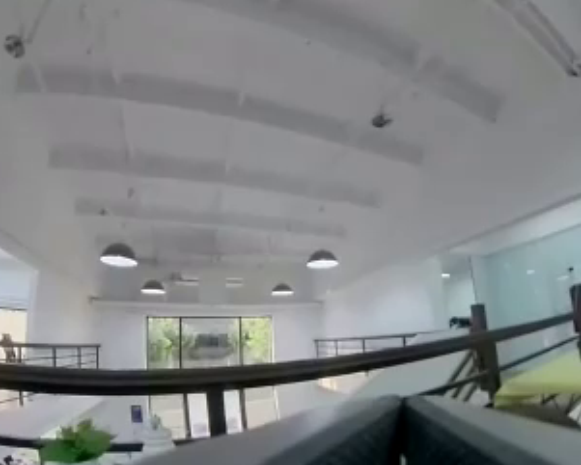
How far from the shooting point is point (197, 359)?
640.6 cm

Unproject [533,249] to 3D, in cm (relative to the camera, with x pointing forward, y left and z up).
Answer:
(383.9, -412.5, -25.1)

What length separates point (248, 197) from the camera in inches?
212.00

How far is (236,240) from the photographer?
662.0 cm

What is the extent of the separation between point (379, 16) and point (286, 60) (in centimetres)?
105.9

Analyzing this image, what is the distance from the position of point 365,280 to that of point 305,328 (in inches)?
82.77

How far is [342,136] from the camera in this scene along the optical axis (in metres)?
3.970

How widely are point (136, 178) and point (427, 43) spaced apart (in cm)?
449.8

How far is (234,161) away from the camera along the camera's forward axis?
475.5 centimetres

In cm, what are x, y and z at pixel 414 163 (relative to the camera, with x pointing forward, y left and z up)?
(428.5, -189.4, 114.7)

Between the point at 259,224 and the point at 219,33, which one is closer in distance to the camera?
the point at 219,33

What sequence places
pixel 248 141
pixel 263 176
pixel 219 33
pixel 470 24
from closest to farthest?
pixel 470 24, pixel 219 33, pixel 248 141, pixel 263 176

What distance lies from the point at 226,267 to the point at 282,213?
2.026 metres

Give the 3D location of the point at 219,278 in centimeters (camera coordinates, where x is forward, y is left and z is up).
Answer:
(680.4, 162.5, -101.9)

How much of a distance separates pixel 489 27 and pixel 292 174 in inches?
143.40

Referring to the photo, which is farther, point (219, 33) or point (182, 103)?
point (182, 103)

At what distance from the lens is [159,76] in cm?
319.0

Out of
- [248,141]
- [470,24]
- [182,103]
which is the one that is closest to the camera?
[470,24]

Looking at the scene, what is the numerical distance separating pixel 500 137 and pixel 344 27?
236.2 cm

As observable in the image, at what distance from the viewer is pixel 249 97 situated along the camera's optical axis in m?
3.520

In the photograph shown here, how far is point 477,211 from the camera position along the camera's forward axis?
10.833 ft

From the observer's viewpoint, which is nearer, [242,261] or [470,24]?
[470,24]

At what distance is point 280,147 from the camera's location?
440.0cm
